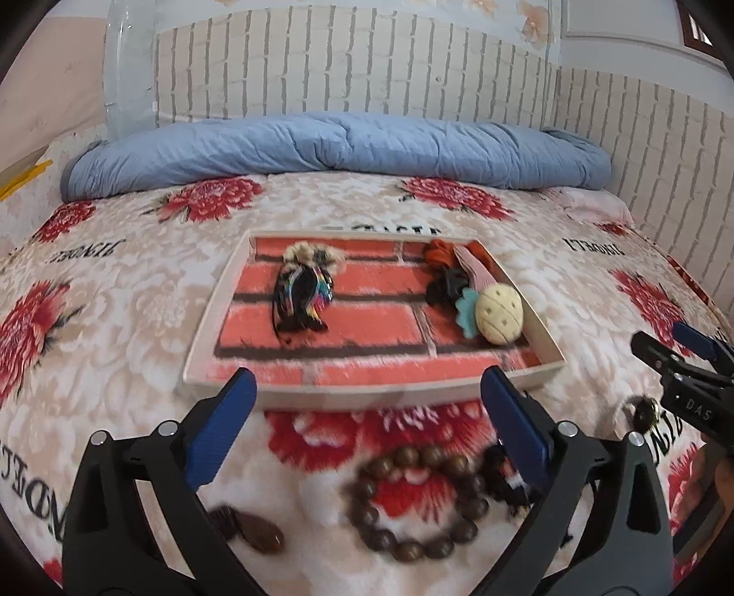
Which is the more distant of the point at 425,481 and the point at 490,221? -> point at 490,221
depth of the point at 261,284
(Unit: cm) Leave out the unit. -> 31.6
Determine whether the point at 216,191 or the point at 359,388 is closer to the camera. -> point at 359,388
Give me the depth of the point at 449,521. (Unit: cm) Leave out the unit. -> 14.1
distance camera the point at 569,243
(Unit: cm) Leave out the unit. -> 51.7
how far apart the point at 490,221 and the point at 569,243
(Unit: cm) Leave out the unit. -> 21.1
